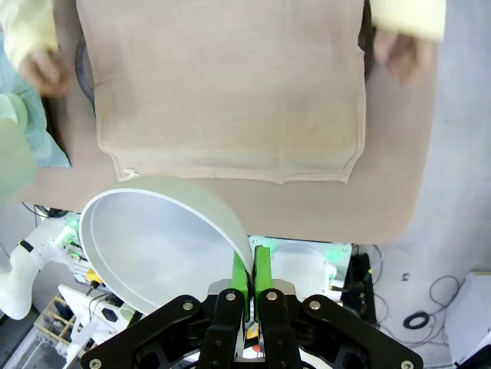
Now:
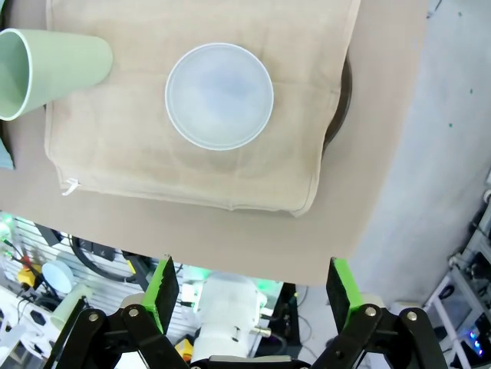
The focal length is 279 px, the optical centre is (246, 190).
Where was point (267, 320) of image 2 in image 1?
[338, 293]
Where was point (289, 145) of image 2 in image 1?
[329, 94]
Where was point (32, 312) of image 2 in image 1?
[103, 310]
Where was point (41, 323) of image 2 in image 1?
[113, 319]
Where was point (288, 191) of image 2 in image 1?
[336, 139]
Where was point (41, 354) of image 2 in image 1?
hidden
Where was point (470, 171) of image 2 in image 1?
out of view
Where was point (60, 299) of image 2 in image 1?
hidden
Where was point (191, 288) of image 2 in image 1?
hidden
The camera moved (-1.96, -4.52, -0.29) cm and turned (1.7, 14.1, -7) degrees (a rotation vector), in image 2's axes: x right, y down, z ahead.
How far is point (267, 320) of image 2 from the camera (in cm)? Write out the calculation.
In image 1: (338, 293)
Lens distortion: too large to triangulate
Depth by eye ≈ 67.1 cm
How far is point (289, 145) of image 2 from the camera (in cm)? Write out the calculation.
In image 1: (329, 94)
Lens distortion: too large to triangulate
Depth by eye ≈ 34.7 cm
